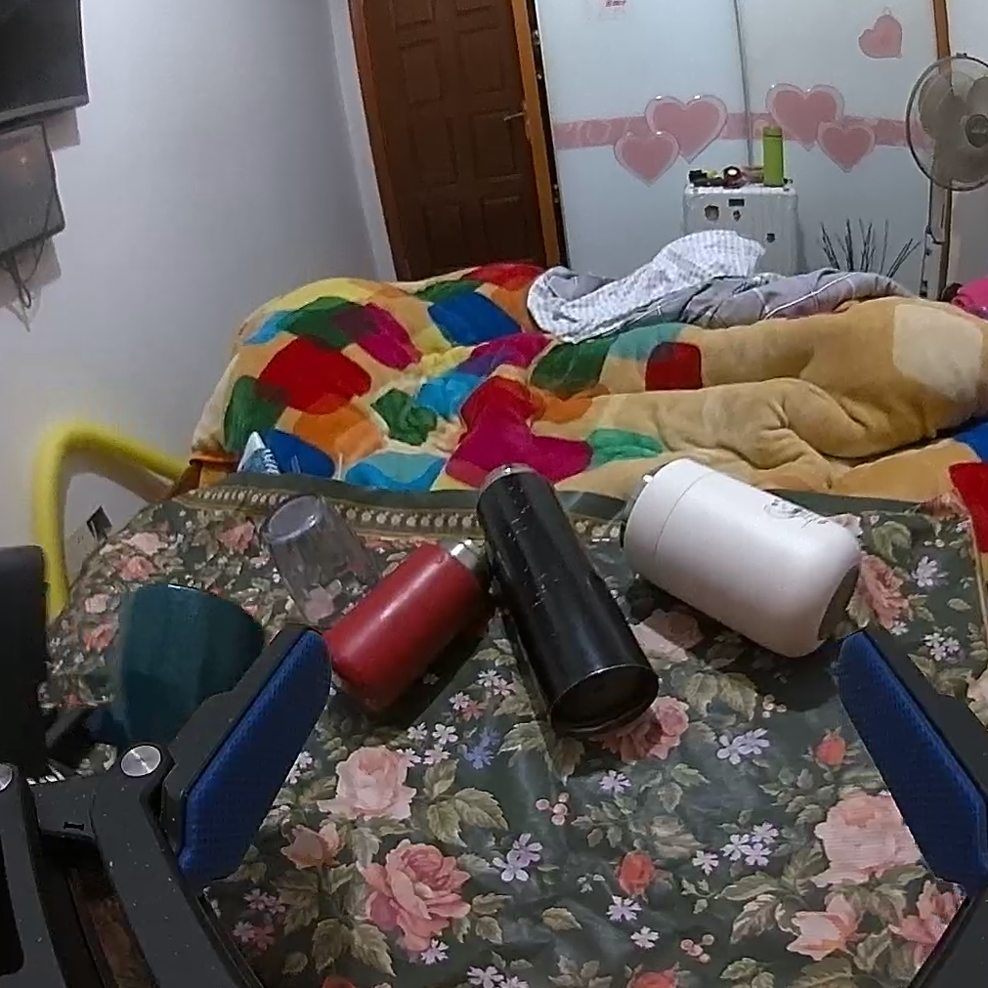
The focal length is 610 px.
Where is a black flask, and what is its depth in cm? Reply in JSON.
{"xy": [564, 608], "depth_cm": 32.1}
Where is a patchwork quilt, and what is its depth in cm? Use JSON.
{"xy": [423, 373], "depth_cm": 95.2}
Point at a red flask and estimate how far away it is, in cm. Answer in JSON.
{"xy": [403, 618], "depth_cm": 34.0}
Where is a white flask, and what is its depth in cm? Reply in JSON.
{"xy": [739, 566], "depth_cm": 31.9}
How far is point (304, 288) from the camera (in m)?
1.052
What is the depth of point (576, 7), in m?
1.643
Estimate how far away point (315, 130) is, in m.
2.153
